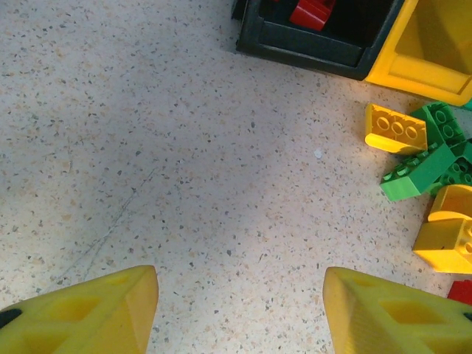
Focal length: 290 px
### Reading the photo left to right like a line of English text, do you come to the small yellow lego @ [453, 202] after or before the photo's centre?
after

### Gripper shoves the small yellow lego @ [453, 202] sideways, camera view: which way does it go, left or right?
right

